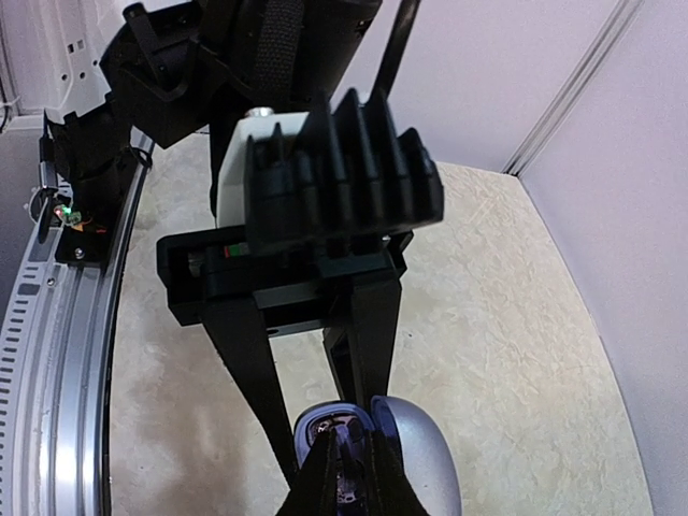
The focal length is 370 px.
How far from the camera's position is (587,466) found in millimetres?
370

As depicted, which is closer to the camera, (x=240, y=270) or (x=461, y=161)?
(x=240, y=270)

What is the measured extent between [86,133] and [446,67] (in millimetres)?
535

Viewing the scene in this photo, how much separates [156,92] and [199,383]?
26.1cm

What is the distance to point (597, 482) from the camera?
35.7cm

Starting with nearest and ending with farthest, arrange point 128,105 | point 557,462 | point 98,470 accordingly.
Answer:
point 128,105
point 98,470
point 557,462

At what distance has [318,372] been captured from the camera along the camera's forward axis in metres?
0.361

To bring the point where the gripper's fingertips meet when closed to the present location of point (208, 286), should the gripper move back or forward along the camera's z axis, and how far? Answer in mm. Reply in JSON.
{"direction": "forward", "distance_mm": 24}

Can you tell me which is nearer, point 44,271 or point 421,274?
point 44,271

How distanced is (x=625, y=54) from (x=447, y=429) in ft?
2.281

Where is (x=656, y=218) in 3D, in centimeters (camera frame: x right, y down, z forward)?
(50.4, -6.1, 44.4)

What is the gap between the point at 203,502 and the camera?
0.829 ft

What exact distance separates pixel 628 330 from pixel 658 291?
87mm

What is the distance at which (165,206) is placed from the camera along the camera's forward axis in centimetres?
42.1

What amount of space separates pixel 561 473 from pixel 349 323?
0.435 metres

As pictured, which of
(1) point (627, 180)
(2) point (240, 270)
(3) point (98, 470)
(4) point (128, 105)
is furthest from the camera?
(1) point (627, 180)

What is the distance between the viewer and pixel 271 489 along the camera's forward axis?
27.9 cm

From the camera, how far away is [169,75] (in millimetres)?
167

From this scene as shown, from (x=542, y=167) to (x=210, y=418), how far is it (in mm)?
755

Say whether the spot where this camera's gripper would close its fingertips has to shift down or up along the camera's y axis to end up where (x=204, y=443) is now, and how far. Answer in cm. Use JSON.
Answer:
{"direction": "down", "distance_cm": 11.6}

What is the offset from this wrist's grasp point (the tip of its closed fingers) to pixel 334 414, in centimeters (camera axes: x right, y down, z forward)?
(-0.5, -0.3, 1.6)

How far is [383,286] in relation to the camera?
5.21 inches

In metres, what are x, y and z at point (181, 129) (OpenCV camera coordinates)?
(-0.092, -0.071, 0.182)

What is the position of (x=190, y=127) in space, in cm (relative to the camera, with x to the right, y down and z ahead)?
(-8.8, -7.3, 18.7)

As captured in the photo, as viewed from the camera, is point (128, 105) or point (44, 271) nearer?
point (128, 105)

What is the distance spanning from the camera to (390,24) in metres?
0.467

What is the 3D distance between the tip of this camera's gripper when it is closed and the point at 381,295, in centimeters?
5.6
